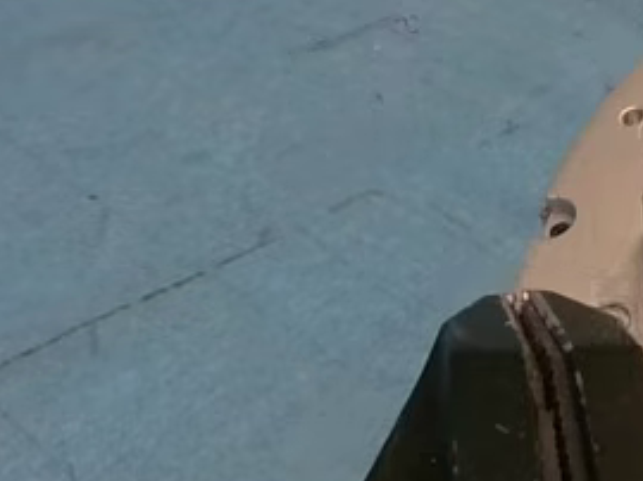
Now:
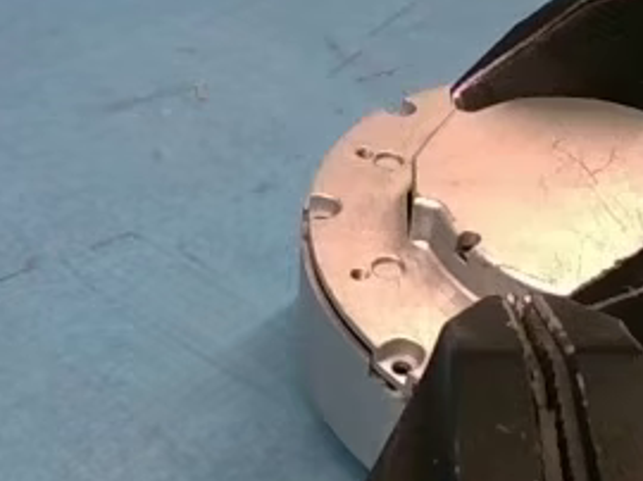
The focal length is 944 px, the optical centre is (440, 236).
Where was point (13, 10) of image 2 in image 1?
out of view
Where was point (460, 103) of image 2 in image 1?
moved
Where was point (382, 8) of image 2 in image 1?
out of view
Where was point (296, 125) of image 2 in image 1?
[529, 53]
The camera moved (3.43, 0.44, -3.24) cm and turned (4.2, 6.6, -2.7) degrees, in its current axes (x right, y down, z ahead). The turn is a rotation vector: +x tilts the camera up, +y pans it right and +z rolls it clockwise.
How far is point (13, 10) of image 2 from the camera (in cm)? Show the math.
Same point in image 1: out of view, so can't triangulate
Depth by eye: about 27.5 cm
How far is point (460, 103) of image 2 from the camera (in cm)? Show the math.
Same point in image 1: it moved, so can't triangulate
Depth by eye: about 17.4 cm
